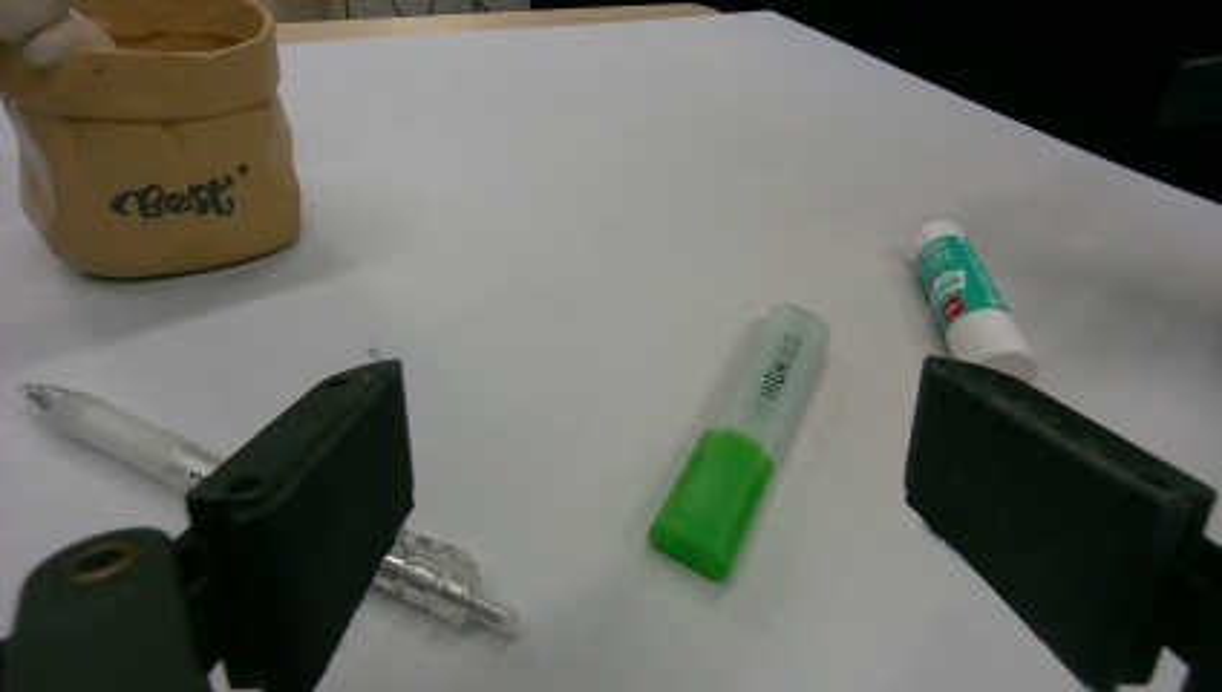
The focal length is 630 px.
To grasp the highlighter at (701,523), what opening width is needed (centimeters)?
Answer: ~2.2 cm
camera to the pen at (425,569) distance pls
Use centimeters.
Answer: ~15.1 cm
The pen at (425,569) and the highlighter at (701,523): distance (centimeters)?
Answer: ~7.1 cm
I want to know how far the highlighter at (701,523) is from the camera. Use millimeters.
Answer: ~165 mm
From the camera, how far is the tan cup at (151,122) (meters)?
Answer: ~0.183 m
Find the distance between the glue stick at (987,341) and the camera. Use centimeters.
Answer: ~23.5 cm
